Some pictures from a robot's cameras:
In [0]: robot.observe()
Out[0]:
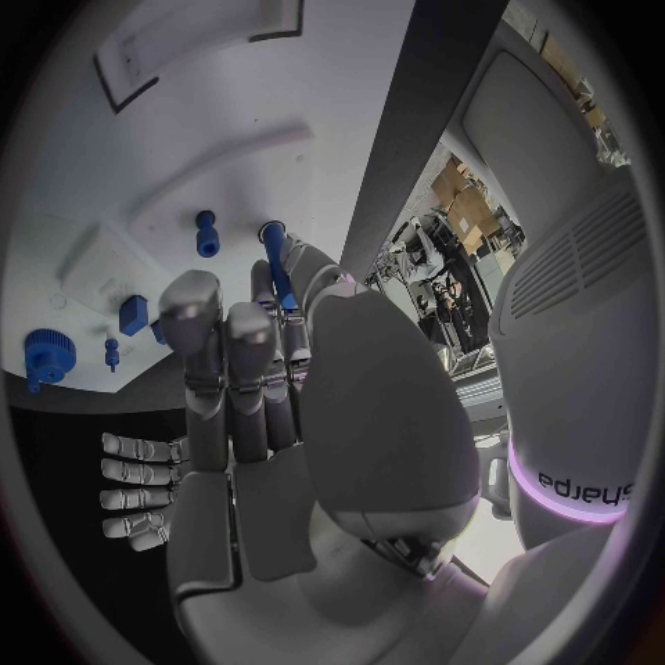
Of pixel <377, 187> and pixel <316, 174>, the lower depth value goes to pixel <316, 174>.
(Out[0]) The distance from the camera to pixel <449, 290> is 85.7 inches.
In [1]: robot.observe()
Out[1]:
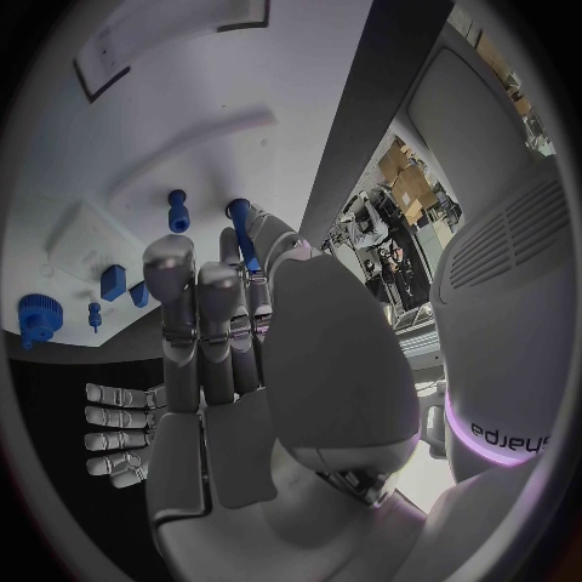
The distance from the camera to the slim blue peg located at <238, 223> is 4.4 inches.
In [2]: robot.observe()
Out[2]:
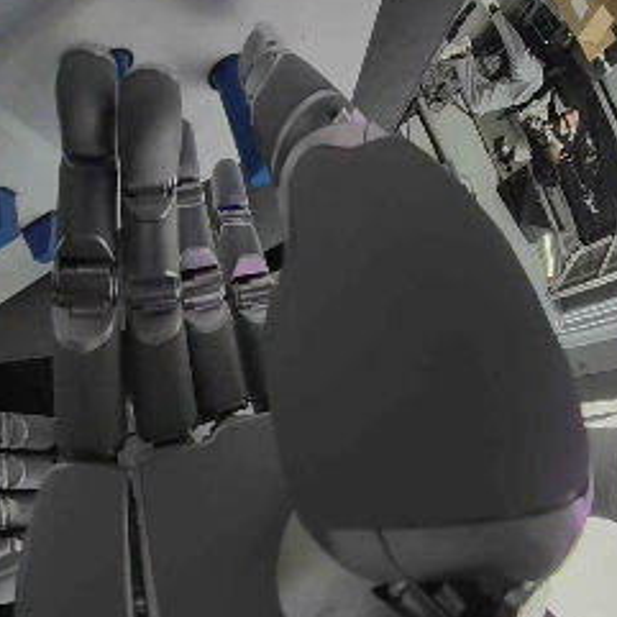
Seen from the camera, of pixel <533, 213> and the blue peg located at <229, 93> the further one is pixel <533, 213>.
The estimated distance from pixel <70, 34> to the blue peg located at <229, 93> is 2.4 inches.
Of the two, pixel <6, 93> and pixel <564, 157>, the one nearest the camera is pixel <6, 93>.
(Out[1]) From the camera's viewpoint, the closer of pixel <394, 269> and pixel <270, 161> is pixel <270, 161>.
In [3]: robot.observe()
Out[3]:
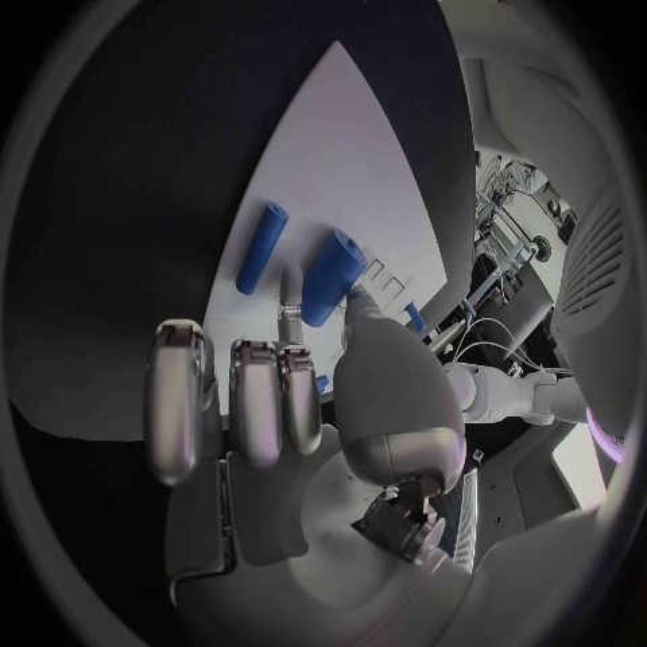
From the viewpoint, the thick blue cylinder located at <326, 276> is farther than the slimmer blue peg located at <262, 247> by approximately 1.0 inches.
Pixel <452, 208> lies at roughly 6.8 inches from the camera.
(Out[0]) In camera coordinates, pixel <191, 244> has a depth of 3.8 inches.
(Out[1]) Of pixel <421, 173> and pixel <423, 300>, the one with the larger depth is pixel <423, 300>.
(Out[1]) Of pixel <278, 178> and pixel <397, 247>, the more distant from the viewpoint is pixel <397, 247>.
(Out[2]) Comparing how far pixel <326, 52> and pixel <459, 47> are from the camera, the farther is pixel <459, 47>.
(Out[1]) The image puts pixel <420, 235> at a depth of 79.7 inches.
